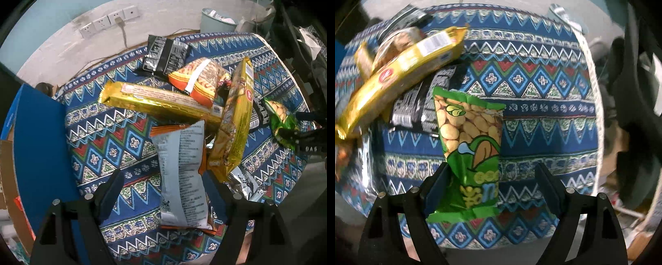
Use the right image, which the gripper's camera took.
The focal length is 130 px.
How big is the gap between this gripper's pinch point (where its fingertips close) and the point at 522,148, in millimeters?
39

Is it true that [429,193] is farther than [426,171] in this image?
No

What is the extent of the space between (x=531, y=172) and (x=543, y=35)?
216 mm

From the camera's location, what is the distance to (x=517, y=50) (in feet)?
0.486

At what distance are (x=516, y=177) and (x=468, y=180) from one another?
0.065 meters

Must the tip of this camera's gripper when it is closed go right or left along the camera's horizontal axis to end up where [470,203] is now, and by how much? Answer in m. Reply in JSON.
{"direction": "left", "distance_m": 0.020}

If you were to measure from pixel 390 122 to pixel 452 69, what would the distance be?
0.111m

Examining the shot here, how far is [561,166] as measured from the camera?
0.142 m

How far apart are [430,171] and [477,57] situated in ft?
0.508

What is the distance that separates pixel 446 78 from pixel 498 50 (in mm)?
79

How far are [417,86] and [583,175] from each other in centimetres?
26.2

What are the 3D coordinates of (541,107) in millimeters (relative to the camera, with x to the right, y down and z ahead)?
(60, -31, 146)

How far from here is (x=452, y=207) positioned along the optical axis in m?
0.091

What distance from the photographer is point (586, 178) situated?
14.1cm

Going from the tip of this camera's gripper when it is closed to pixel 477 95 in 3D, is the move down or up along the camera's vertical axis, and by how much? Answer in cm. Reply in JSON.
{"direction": "up", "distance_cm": 8.0}

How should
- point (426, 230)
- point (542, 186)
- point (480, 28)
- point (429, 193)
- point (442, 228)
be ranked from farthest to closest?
1. point (480, 28)
2. point (442, 228)
3. point (542, 186)
4. point (429, 193)
5. point (426, 230)

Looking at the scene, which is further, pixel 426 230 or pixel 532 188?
pixel 532 188

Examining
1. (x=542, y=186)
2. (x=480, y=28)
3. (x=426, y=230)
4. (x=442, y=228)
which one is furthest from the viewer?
(x=480, y=28)

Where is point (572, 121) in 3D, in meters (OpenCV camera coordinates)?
(0.106, -0.014, 0.144)

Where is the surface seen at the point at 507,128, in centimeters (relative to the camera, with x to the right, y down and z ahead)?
(1.6, -0.4, 14.1)

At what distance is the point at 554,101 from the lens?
0.483 ft

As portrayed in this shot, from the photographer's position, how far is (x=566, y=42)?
156mm

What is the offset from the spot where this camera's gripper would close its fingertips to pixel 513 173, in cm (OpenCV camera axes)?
(2.3, 1.1, 0.9)

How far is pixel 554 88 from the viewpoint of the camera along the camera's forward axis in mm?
149

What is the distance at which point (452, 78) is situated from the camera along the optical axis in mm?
139

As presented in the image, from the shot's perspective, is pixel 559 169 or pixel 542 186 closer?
pixel 542 186

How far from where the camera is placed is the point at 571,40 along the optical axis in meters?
0.158
